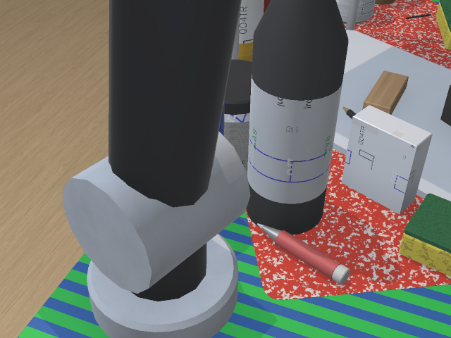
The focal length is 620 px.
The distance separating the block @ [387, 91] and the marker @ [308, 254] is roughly 11 inches.
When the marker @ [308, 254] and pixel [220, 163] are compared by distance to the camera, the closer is pixel [220, 163].
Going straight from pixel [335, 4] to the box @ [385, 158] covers 7 inches.
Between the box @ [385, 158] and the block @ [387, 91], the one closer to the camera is the box.
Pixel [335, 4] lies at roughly 19 inches from the camera.
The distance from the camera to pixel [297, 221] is 23 inches.
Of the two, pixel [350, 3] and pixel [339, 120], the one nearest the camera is pixel [339, 120].
